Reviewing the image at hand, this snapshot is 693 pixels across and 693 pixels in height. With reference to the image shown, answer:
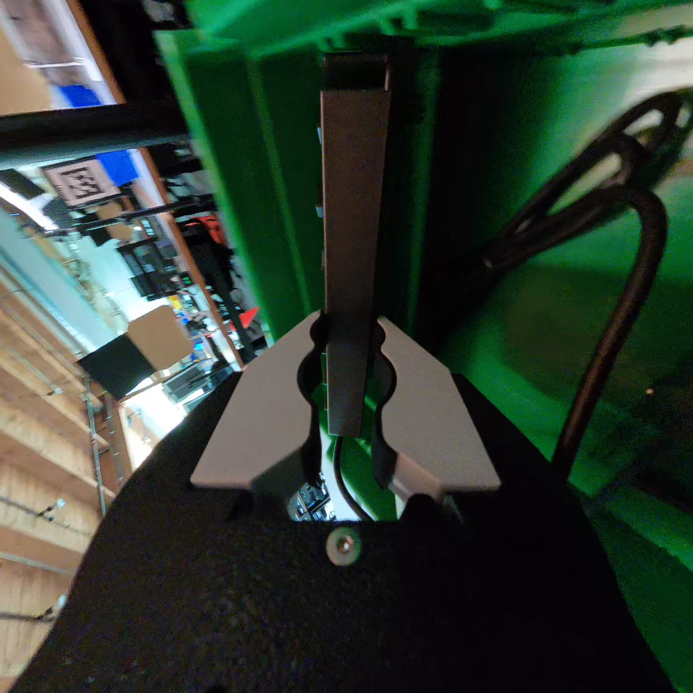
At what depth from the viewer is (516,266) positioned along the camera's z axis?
13.6 centimetres

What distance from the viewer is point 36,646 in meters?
2.808

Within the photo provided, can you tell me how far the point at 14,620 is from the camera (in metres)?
2.777

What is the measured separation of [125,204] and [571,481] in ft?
13.102

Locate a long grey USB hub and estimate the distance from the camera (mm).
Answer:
[354, 225], 101 mm

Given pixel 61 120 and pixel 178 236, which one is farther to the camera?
pixel 178 236

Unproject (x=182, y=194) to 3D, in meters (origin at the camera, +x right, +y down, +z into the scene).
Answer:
(-2.087, -1.932, 3.692)

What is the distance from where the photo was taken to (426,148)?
0.359 ft

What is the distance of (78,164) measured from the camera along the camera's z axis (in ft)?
5.459

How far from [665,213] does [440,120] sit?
9.5 cm

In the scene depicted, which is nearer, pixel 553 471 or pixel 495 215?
pixel 553 471

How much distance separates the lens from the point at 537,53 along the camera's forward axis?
0.313 feet

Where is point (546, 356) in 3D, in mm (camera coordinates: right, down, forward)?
(99, 5, 145)

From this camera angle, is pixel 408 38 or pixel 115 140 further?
pixel 115 140

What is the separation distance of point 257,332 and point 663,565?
102.00 inches

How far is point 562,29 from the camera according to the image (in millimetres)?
84

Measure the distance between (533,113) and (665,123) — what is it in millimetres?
39

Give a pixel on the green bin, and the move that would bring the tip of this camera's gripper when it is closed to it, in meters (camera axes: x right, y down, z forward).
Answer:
[232, 169], offset (-0.044, -0.054, -0.041)

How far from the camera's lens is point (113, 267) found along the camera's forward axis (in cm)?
488.1
